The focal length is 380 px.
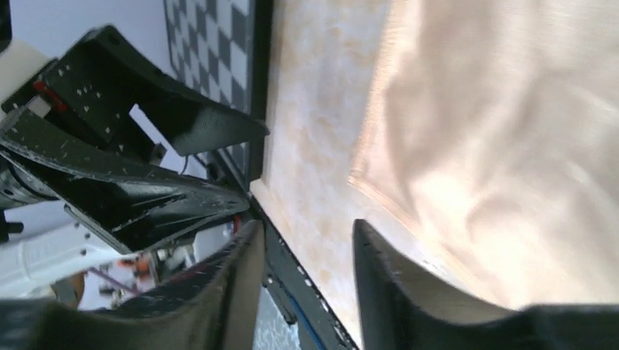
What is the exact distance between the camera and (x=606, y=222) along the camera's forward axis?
0.14 meters

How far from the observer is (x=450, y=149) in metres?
0.19

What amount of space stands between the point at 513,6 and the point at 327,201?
209 millimetres

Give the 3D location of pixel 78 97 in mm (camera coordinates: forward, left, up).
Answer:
(225, 135, 46)

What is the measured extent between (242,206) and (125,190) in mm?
64

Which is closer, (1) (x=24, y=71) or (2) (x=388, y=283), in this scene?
(2) (x=388, y=283)

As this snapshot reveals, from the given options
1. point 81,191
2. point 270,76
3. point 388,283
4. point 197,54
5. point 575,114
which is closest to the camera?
point 388,283

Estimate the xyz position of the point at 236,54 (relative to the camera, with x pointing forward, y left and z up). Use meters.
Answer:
(0.363, 0.069, 0.114)

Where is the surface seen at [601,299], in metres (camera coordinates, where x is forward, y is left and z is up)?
(0.146, -0.115, -0.049)

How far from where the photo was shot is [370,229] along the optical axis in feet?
0.43

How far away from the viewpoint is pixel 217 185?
0.21m

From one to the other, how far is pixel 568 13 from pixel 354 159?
15.9 cm

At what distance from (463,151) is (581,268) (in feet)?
0.23

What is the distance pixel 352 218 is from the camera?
297mm

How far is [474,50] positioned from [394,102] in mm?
61

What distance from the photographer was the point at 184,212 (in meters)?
0.22

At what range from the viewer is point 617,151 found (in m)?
0.13

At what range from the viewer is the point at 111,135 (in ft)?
0.79

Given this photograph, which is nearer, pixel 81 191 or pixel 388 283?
pixel 388 283

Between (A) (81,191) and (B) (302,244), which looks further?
(B) (302,244)

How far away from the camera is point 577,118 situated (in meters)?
0.14

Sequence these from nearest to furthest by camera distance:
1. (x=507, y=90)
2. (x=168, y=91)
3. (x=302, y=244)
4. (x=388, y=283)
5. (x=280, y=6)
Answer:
(x=388, y=283)
(x=507, y=90)
(x=168, y=91)
(x=280, y=6)
(x=302, y=244)

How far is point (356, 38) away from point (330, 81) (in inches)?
1.71
